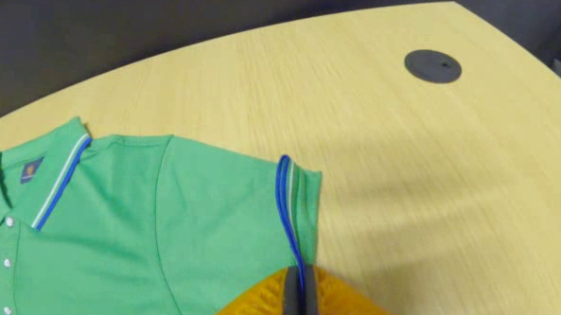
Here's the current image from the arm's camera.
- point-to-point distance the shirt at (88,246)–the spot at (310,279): 15cm
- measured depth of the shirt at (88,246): 17cm
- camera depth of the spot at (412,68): 25cm
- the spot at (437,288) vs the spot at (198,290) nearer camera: the spot at (437,288)
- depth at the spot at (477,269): 13cm
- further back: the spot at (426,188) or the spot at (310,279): the spot at (426,188)
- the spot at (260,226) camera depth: 17cm
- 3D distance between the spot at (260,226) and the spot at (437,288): 11cm
